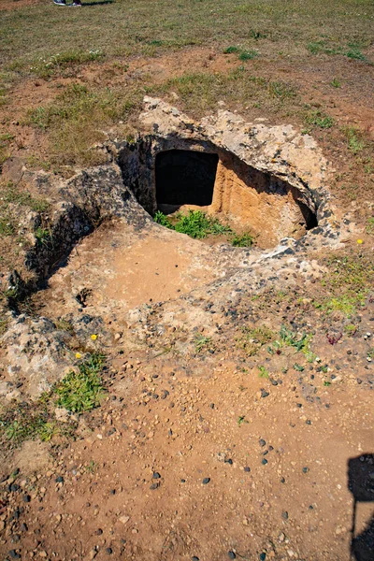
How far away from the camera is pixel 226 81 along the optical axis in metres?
15.3

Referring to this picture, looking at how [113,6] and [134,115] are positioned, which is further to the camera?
[113,6]

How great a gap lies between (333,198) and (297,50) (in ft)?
37.6

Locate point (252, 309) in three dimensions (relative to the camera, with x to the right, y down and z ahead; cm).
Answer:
(140, 61, 829)

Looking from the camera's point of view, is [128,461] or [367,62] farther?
[367,62]

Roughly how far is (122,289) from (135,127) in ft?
21.5

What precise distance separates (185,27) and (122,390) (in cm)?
2128

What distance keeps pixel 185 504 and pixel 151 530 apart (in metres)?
0.58

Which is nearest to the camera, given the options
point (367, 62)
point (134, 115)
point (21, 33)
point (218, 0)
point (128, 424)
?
point (128, 424)

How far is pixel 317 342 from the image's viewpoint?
7.64 metres

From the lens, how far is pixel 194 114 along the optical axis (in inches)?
540

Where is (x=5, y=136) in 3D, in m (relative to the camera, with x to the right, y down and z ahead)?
(-5.87, -4.64, 12.59)

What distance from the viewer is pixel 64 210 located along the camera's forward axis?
410 inches

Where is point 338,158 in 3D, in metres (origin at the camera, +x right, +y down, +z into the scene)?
(4.56, -3.66, 11.70)

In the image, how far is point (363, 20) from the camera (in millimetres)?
23094

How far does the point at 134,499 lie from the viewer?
5.65m

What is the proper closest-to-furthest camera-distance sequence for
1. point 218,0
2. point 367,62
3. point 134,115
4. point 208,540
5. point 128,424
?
point 208,540 → point 128,424 → point 134,115 → point 367,62 → point 218,0

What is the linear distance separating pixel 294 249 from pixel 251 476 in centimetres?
559

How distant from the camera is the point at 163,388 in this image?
6996 mm

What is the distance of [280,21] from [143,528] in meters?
26.1

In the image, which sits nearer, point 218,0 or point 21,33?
point 21,33

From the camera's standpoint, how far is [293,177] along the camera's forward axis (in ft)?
38.9

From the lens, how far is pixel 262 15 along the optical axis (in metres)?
23.8
